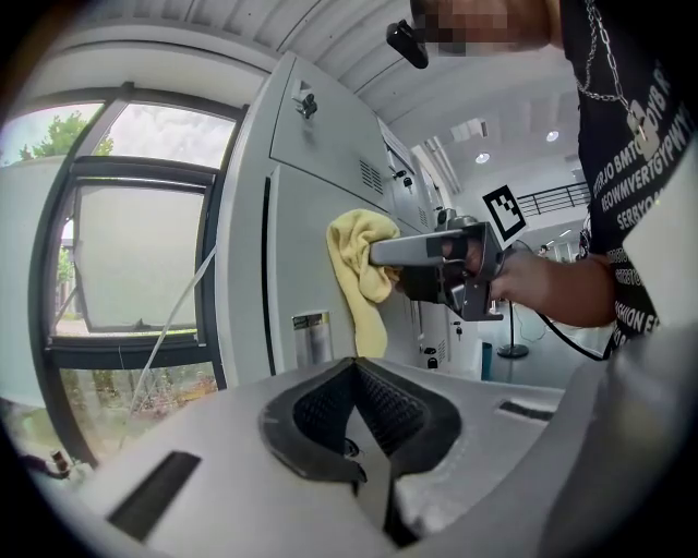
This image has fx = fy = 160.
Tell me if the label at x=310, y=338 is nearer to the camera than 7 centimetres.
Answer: no
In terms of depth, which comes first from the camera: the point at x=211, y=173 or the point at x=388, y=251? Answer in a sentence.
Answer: The point at x=388, y=251 is in front.
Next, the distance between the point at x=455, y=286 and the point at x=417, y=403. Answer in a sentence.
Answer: My estimate is 16.1 centimetres.
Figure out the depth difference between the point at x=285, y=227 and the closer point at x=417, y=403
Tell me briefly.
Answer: Close to 8.9 centimetres.
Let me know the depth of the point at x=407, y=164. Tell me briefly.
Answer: Depth: 50.9 centimetres.
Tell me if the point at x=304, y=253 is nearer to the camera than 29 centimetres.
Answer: yes
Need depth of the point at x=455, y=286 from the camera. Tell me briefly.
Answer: 17.5 centimetres.
